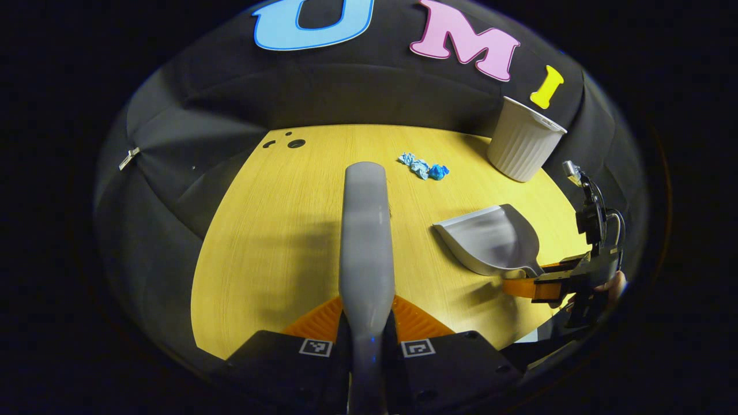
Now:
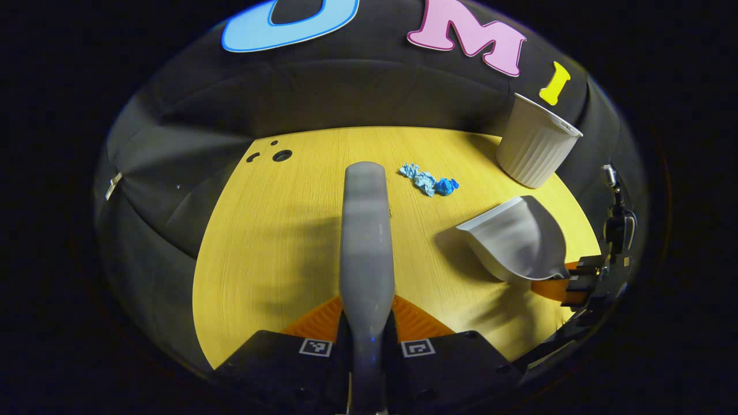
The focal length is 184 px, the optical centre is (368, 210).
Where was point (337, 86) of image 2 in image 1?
[348, 87]
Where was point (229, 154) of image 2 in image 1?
[245, 141]
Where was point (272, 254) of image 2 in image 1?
[284, 219]
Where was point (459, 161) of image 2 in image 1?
[453, 156]
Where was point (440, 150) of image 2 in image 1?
[436, 146]
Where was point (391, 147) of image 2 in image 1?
[392, 142]
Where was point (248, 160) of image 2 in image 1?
[264, 146]
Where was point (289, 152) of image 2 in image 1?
[303, 141]
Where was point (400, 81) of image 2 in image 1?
[402, 85]
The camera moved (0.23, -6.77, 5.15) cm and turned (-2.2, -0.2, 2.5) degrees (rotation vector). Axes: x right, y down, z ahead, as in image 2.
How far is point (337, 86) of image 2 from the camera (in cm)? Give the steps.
Same point in image 1: (348, 87)
Lens distortion: too large to triangulate
Depth ≈ 33.5 cm
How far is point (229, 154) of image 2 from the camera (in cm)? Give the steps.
Same point in image 1: (245, 141)
Lens distortion: too large to triangulate
Depth ≈ 44.0 cm
